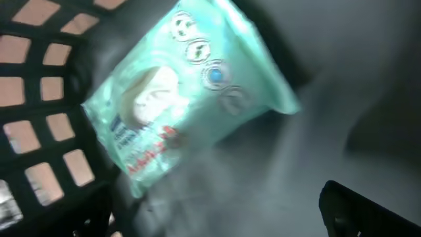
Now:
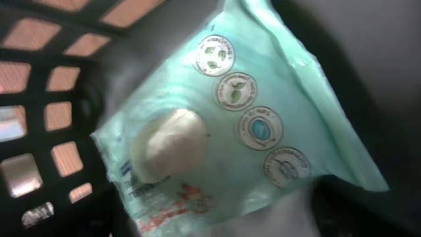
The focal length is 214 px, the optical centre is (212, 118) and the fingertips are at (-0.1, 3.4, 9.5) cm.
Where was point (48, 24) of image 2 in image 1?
[50, 3]
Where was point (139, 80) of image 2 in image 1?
[122, 55]
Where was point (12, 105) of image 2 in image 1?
[12, 76]
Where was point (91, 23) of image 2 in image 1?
[85, 3]
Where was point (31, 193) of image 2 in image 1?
[31, 152]
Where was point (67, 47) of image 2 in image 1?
[63, 25]
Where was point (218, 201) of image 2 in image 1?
[190, 135]
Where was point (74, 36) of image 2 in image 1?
[70, 15]
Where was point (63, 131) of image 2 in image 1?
[56, 102]
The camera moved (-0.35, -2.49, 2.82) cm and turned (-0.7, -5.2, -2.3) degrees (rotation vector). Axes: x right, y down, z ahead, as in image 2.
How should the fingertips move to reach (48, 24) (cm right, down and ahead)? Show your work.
Match in image 1: (50, 3)
Lens distortion: small
With the camera's turn undone = (50, 3) rotated by (0.7, 5.2, 2.3) degrees = (82, 1)
Disparity in x = 82 - 48 = 34 px
Pixels from centre = 82 - 212 = -130 px
Depth = (focal length * move right - pixels from centre * move ahead) / disparity = (214 * (-0.35) - (-130) * 2.82) / 34 = (-74.9 - (-366.6)) / 34 = 291.7 / 34 = 8.6 cm
Right of the camera: about -6.7 cm
Down from the camera: about -3.9 cm
From the fingertips = (right, down, depth) - fingertips = (-6.7, -3.9, 8.6) - (-0.1, 3.4, 9.5) = (-6.6, -7.3, -0.9) cm
Between the fingers? no
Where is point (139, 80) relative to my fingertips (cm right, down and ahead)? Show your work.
Match in image 1: (122, 55)
Lens distortion: small
With the camera's turn undone = (122, 55) rotated by (0.7, 5.2, 2.3) degrees = (146, 51)
Disparity in y = 51 - 80 = -29 px
Pixels from centre = 51 - 118 = -67 px
Depth = (focal length * move down - pixels from centre * move ahead) / disparity = (214 * (-2.49) - (-67) * 2.82) / (-29) = (-532.86 - (-188.94)) / (-29) = -343.92 / (-29) = 11.9 cm
Right of the camera = (x - centre x) * depth / focal length = (139 - 212) * 11.9 / 214 = -4.1 cm
Down from the camera = (y - centre y) * depth / focal length = (80 - 118) * 11.9 / 214 = -2.1 cm
From the fingertips = (right, down, depth) - fingertips = (-4.1, -2.1, 11.9) - (-0.1, 3.4, 9.5) = (-4.0, -5.5, 2.4) cm
Between the fingers? no
